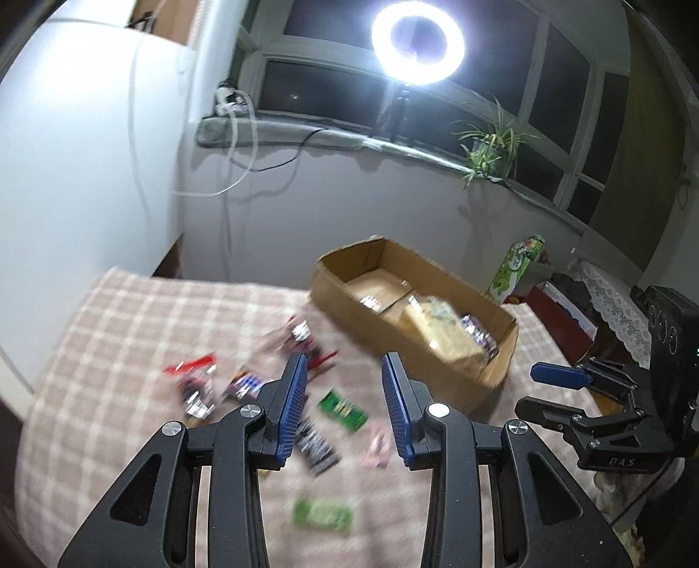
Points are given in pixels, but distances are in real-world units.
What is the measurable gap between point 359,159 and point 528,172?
156.0 cm

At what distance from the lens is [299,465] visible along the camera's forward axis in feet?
0.614

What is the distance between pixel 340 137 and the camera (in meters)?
0.577

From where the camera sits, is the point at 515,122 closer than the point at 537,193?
Yes

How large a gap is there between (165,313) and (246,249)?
48.0cm

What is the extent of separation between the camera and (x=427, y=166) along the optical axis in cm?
65.1

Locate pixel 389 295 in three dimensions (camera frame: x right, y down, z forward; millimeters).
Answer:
(66, 7, 397)

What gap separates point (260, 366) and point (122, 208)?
377 mm

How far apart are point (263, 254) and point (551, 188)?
2.091 m

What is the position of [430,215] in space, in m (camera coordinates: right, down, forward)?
(0.249, -0.221, 0.743)

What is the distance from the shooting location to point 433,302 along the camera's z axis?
34.1 cm

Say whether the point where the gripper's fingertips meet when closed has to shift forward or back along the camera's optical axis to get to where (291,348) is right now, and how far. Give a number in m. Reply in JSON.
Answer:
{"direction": "forward", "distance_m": 0.130}

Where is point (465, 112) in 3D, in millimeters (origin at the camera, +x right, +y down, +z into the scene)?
(679, -1009, 1164)

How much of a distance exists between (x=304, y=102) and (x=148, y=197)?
1.044 metres

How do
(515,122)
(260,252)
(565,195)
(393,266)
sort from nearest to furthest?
1. (393,266)
2. (260,252)
3. (515,122)
4. (565,195)

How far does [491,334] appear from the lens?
355mm

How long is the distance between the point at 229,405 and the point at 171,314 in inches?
5.60

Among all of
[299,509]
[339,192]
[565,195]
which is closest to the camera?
[299,509]

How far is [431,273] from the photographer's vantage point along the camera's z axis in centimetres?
40.1

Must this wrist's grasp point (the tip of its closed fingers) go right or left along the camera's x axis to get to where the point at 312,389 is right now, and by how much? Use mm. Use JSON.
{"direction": "left", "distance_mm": 33}

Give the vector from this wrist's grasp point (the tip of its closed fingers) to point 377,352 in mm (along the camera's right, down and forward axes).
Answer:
(37, 37, 175)

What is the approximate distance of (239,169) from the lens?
0.588m

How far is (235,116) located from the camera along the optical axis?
1.689ft

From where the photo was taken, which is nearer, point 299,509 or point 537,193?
point 299,509

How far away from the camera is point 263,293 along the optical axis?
0.347 metres

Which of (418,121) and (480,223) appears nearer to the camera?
(480,223)

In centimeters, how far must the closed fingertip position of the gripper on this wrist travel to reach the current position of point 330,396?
13.7
